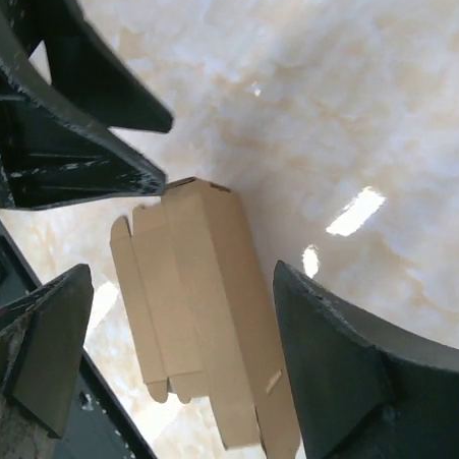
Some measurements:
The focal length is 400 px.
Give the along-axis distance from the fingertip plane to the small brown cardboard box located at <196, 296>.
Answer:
approximately 0.028 m
